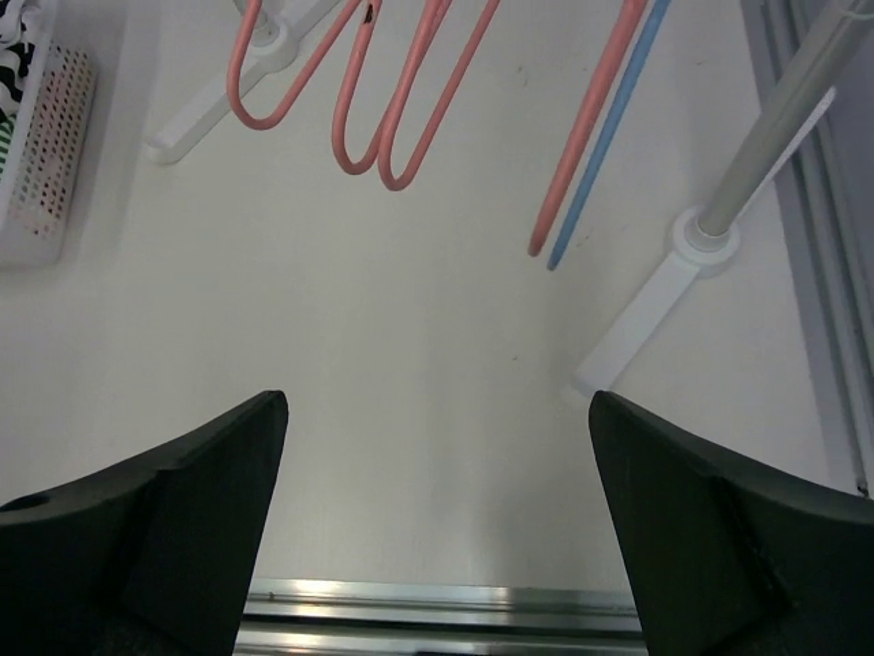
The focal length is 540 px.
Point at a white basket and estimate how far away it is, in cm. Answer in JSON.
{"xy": [37, 183], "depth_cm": 51.4}
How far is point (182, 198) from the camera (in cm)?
57.2
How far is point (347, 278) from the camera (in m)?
0.517
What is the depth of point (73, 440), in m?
0.510
